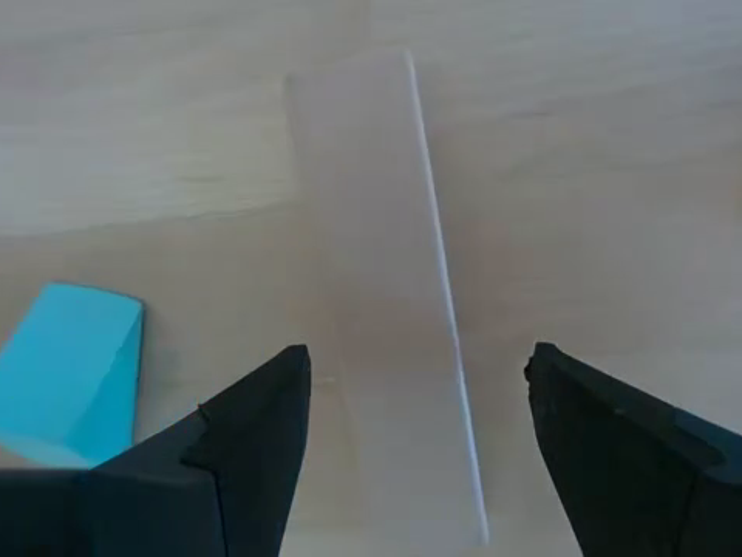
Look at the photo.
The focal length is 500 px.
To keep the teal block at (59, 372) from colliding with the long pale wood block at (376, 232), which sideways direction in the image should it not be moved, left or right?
right
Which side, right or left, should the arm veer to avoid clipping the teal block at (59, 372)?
right
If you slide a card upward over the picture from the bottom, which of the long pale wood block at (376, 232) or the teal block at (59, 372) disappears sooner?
the teal block
